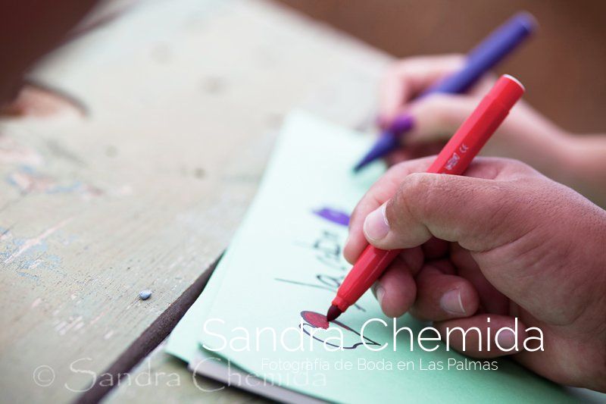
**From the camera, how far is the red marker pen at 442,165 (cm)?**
36.6 centimetres

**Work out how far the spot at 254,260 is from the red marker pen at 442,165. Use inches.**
3.5 inches

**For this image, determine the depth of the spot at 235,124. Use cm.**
51.4 centimetres

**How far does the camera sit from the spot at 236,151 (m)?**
0.487 metres

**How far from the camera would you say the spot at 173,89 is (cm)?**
52.9 centimetres

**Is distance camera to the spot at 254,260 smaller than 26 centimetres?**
no

